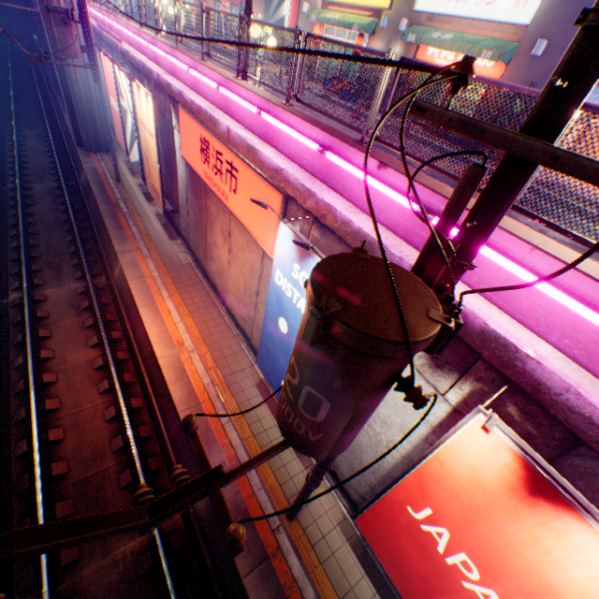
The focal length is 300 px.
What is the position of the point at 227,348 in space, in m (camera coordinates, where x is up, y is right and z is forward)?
(-1.66, -2.42, 10.12)

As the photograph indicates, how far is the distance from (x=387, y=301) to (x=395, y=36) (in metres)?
18.9

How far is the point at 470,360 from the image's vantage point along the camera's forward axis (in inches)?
151

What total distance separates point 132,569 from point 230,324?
267 inches

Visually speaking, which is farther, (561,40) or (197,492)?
(561,40)

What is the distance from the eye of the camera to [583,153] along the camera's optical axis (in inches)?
524

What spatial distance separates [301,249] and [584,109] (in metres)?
3.73

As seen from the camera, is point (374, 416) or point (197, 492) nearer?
point (197, 492)

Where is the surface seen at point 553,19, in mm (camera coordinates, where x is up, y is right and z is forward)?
(9403, 8524, 10047)

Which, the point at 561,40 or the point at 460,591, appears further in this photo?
the point at 561,40

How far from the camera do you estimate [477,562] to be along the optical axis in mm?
3723

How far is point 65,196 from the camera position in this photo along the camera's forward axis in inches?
672

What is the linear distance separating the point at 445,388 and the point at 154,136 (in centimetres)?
1259

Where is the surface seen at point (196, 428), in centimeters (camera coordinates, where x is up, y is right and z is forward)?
(-112, -90, 262)

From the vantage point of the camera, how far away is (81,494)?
24.5 feet

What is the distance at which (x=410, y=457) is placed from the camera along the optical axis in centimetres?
522

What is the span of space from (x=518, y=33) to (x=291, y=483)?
17.0 m

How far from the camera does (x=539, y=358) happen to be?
10.1 feet

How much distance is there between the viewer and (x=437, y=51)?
13383mm

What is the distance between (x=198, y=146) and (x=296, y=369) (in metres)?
9.35

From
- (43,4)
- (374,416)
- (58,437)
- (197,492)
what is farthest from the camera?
(43,4)

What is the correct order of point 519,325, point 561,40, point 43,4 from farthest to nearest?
1. point 43,4
2. point 561,40
3. point 519,325

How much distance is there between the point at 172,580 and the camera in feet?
21.1
